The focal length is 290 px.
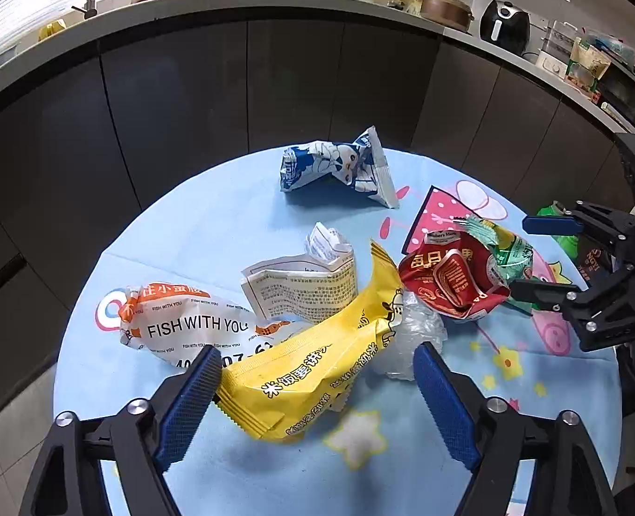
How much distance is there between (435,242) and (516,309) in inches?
4.28

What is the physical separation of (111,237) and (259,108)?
50.8 centimetres

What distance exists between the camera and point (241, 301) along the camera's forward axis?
198mm

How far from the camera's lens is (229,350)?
151mm

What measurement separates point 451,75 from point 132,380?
1.529 m

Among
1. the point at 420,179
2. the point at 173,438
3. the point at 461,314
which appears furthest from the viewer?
the point at 420,179

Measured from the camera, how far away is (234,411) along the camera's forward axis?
10.5cm

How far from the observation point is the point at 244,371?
0.371 ft

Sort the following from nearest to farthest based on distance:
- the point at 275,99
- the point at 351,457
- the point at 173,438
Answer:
1. the point at 173,438
2. the point at 351,457
3. the point at 275,99

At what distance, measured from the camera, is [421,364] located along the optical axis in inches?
3.96

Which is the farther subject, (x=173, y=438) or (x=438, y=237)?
(x=438, y=237)

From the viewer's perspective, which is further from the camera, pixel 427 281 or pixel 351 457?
pixel 427 281

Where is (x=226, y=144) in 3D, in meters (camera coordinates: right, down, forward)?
(-0.241, -0.303, 0.692)

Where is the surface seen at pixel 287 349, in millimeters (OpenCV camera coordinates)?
(-14, 41, 125)

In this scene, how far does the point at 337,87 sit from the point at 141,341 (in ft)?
3.072

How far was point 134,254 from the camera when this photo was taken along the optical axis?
8.43 inches

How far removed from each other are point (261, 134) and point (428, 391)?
2.637 feet

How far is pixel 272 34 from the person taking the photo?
1.801 ft

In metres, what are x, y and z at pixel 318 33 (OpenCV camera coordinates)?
(0.002, -0.635, 0.628)

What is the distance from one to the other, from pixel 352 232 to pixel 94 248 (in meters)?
0.666

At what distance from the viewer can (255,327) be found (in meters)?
0.168

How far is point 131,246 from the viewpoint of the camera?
8.60 inches

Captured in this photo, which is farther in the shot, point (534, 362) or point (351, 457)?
point (534, 362)
